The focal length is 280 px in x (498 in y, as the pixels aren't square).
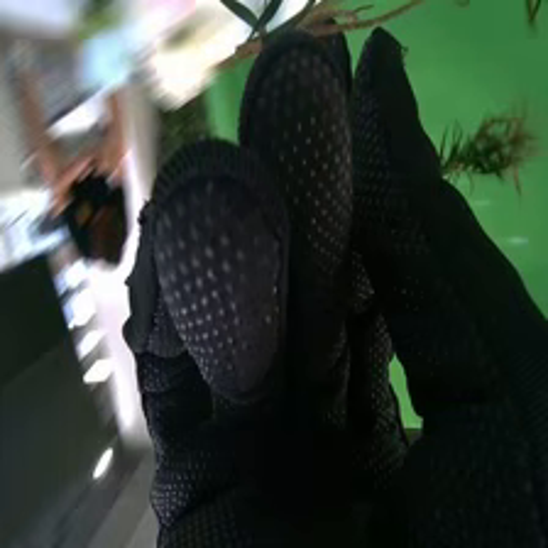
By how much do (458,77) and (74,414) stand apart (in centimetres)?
150.3

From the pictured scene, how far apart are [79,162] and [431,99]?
210.3cm

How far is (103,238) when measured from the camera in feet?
6.11

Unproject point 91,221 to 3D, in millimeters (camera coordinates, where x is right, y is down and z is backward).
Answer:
(-1252, -194, -1856)

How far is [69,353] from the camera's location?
802mm

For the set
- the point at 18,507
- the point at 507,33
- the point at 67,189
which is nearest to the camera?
the point at 18,507

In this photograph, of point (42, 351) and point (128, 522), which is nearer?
point (42, 351)

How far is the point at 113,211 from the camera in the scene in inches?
75.86

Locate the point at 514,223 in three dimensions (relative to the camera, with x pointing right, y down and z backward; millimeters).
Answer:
(976, -112, -1123)

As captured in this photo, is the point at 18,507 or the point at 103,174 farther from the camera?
the point at 103,174

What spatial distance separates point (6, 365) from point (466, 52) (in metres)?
1.59

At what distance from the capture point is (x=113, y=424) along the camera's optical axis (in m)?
3.72

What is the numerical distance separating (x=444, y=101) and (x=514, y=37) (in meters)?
0.26

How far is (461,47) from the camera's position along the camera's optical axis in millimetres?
1078

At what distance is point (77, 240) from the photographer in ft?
6.17

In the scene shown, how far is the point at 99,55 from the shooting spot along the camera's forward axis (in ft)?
0.68

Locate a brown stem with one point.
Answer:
[336, 25]

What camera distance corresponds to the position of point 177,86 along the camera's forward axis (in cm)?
28.0
